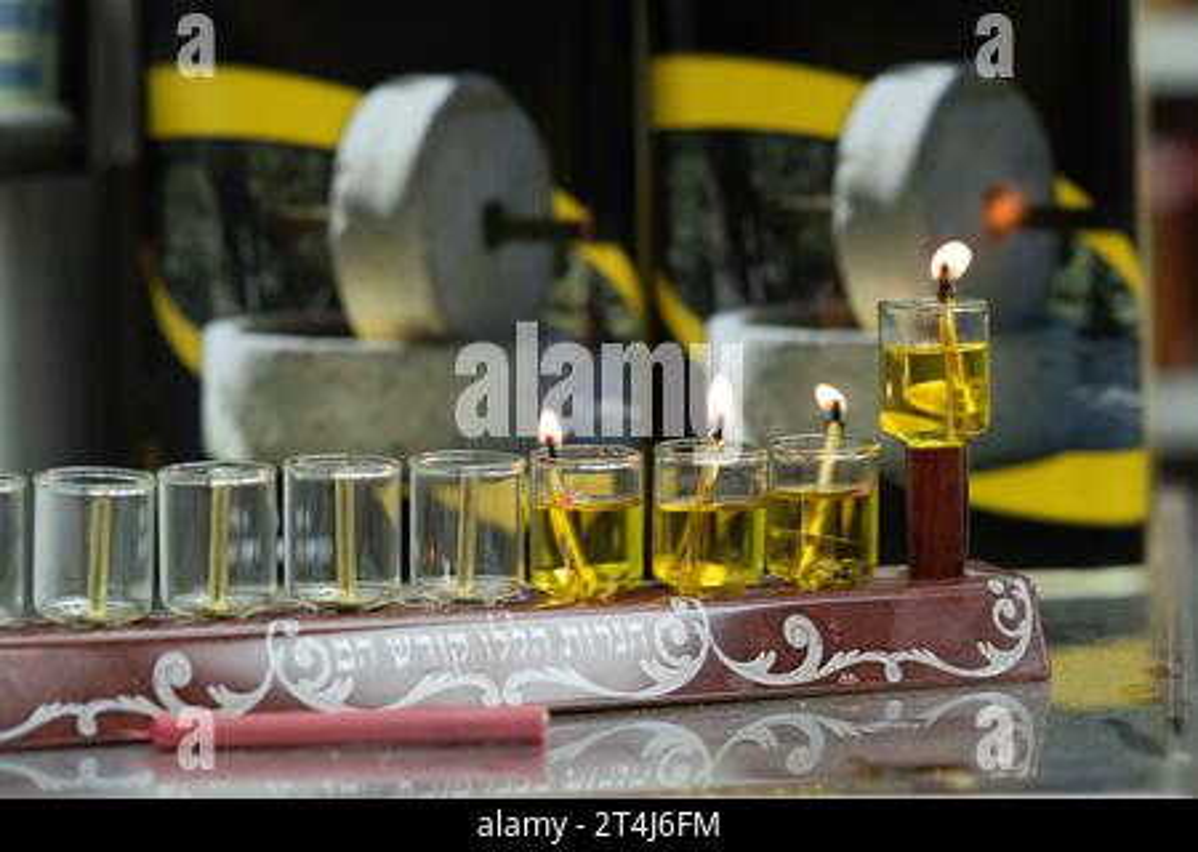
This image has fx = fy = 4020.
* **the empty glass oil cup at (94, 547) range from camera (millimetres):** 800
* **measured depth of the glass oil cup at (587, 523) (millimetres):** 816
* **the surface at (658, 54) depth (millimetres):** 927
